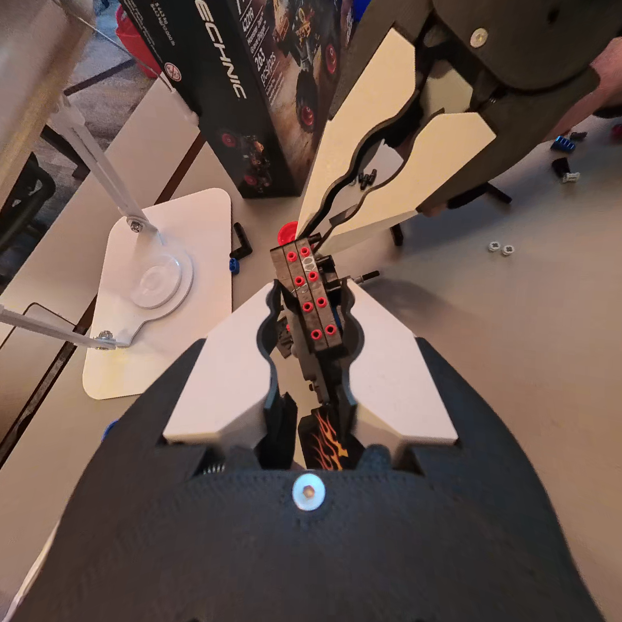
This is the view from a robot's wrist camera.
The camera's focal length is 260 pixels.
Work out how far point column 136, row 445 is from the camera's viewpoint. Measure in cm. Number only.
6.0
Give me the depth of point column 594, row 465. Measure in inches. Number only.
6.2
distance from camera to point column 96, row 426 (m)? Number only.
0.251
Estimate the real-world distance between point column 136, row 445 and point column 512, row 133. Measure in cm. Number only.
16.9
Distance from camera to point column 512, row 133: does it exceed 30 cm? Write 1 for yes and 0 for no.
0
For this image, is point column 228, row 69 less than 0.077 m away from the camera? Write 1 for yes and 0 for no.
0
